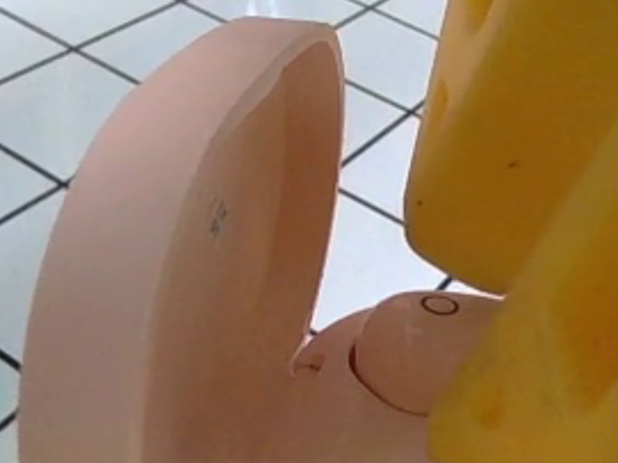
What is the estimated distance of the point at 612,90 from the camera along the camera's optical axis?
0.076 metres

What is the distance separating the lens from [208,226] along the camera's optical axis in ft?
0.290

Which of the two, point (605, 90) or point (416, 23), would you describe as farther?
point (416, 23)

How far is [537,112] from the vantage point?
0.079 metres

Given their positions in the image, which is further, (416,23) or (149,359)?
(416,23)

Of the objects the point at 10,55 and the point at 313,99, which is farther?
the point at 10,55

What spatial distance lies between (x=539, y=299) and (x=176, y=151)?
2.7 cm

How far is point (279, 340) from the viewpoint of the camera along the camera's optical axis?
0.344 feet

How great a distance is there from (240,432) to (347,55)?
0.571 meters

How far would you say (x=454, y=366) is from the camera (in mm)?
91

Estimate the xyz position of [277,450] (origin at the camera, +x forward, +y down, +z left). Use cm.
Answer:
(8.4, 2.0, 0.3)

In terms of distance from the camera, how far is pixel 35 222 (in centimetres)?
48.3

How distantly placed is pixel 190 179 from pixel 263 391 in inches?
1.61

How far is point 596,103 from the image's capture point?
0.077 meters

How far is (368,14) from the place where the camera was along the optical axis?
2.259 ft

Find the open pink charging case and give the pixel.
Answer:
(156, 347)

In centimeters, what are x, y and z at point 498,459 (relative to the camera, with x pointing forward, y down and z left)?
(6.0, 1.6, -1.3)

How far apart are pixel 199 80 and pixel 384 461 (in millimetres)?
38
